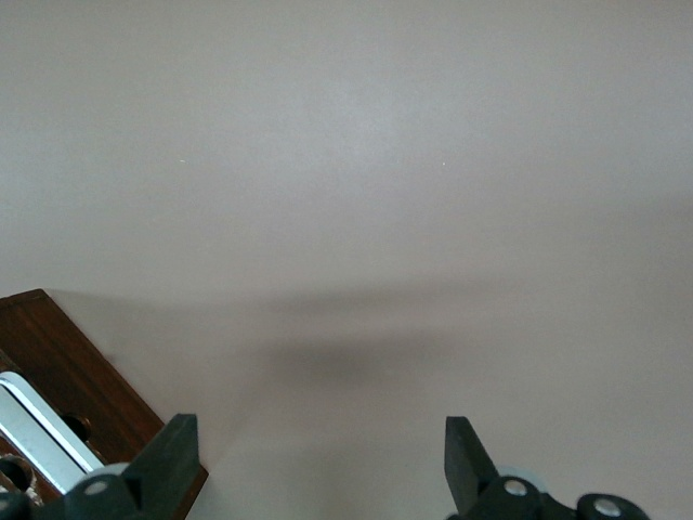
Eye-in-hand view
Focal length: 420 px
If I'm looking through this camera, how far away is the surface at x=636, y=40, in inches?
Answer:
19
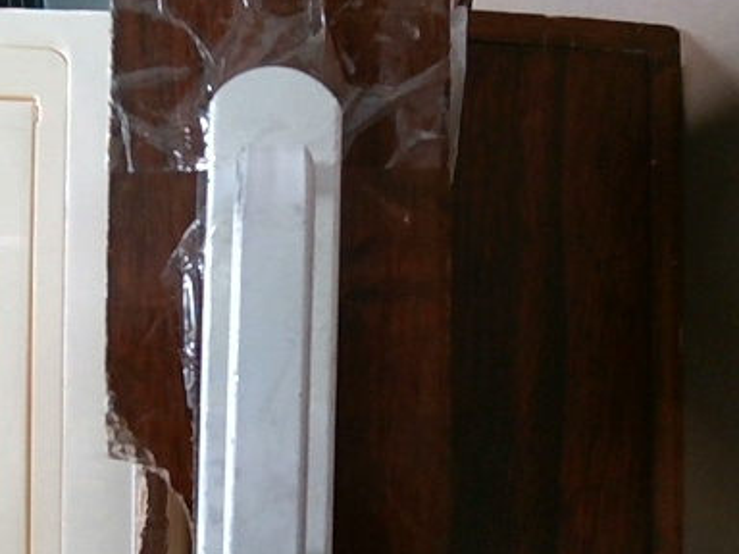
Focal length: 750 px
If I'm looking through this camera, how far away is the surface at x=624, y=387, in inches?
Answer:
12
